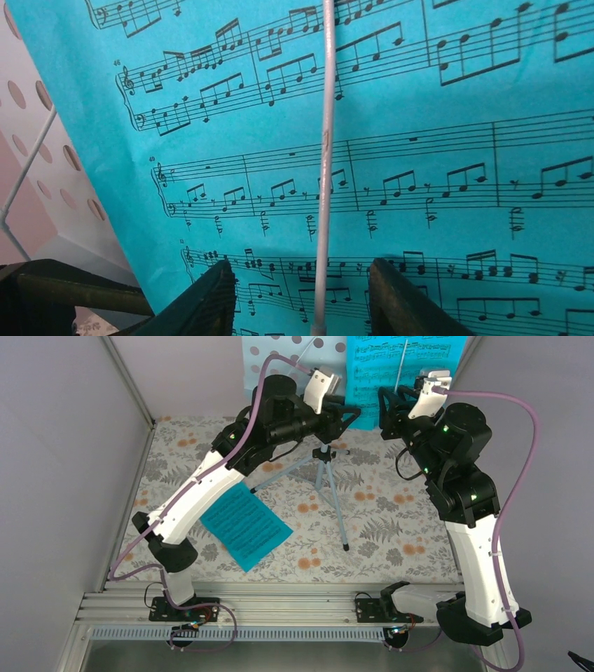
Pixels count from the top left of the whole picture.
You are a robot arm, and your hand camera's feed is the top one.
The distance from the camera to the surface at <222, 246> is 12.0 centimetres.
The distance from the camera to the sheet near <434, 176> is 7.3 centimetres.
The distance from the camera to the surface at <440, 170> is 7.2 centimetres.
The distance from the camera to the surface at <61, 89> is 12.6 centimetres.
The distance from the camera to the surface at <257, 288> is 11.9 centimetres.
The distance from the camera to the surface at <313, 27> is 7.4 centimetres.
